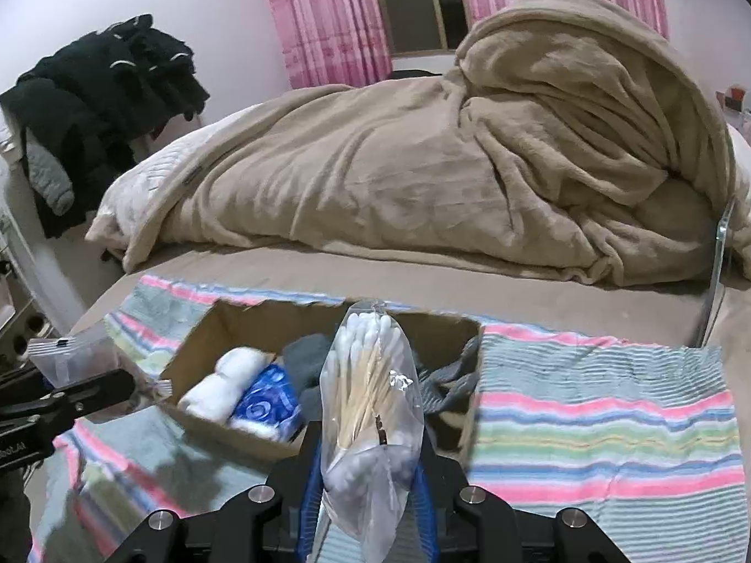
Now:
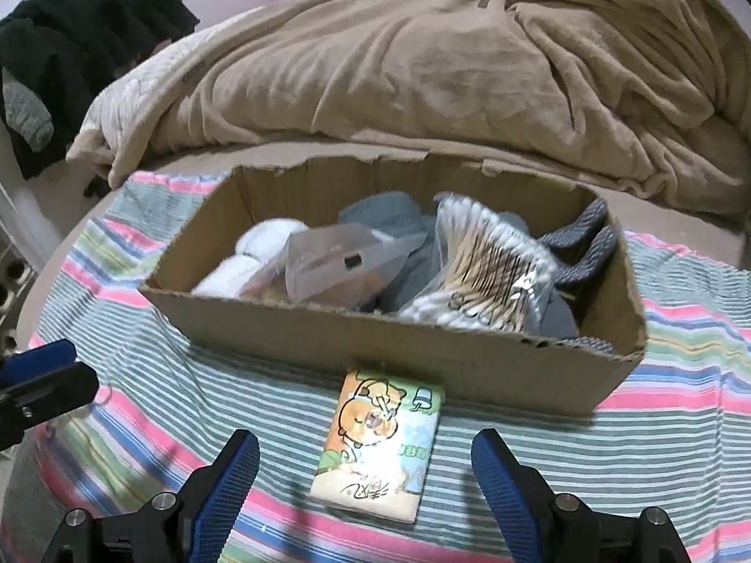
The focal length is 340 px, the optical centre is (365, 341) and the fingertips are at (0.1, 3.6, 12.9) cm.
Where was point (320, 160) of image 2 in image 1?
[273, 302]
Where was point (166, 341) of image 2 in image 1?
[166, 429]
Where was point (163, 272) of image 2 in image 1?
[164, 379]
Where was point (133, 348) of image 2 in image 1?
[142, 432]
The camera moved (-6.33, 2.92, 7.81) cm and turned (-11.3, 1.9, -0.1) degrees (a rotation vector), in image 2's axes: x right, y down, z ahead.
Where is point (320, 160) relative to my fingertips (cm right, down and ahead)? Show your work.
In image 1: (273, 302)
Lens distortion: too large to triangulate
Depth ≈ 20.3 cm
Right of the camera ≈ -3.0 cm
Down from the camera ≈ -12.1 cm
Offset = (right, down, depth) − fingertips = (-3.0, -12.1, 20.3) − (0.1, 3.6, 12.9) = (-3.1, -15.7, 7.4) cm
Between the fingers? no
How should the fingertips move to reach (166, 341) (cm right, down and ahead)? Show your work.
In image 1: (166, 429)
Lens distortion: too large to triangulate
Depth ≈ 20.9 cm
Right of the camera ≈ -14.0 cm
Down from the camera ≈ 0.0 cm
Offset = (right, down, depth) − fingertips = (-14.0, 0.0, 20.9) − (0.1, 3.6, 12.9) = (-14.1, -3.6, 8.0) cm
Between the fingers? no
